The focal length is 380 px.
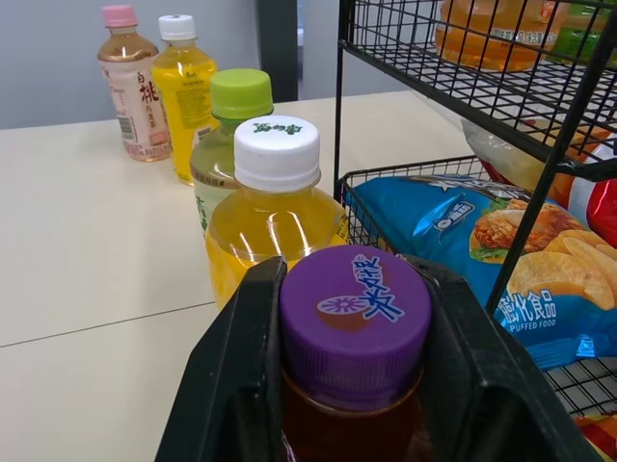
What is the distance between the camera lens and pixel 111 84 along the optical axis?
386 mm

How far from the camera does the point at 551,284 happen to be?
168 millimetres

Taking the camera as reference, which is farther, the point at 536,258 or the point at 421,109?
the point at 421,109

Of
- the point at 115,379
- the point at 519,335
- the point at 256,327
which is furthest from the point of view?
the point at 115,379

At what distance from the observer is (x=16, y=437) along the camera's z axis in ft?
0.644

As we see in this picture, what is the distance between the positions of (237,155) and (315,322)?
0.076 metres

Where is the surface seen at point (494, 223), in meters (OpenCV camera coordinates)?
(0.095, -0.004, 0.195)

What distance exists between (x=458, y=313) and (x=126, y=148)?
17.86 inches

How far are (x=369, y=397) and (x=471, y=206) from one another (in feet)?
0.551

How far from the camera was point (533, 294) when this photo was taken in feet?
0.536

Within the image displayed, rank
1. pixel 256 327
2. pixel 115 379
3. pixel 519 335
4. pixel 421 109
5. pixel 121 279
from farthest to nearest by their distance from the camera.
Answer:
1. pixel 421 109
2. pixel 121 279
3. pixel 115 379
4. pixel 519 335
5. pixel 256 327

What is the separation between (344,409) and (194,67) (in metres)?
0.334

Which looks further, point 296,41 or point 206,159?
point 296,41

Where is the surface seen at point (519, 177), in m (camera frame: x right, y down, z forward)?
(0.144, -0.037, 0.262)

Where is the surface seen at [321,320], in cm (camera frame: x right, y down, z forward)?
(0.2, 1.6, 6.9)

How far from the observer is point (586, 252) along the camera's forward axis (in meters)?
0.185

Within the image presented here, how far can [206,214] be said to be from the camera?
0.205m

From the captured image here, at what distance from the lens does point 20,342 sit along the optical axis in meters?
0.244

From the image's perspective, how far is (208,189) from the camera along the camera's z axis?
193 millimetres

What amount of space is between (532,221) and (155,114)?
1.307 ft

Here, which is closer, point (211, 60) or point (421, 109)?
point (211, 60)

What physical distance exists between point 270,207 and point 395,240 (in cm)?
12.5

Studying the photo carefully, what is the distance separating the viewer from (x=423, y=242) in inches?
8.46
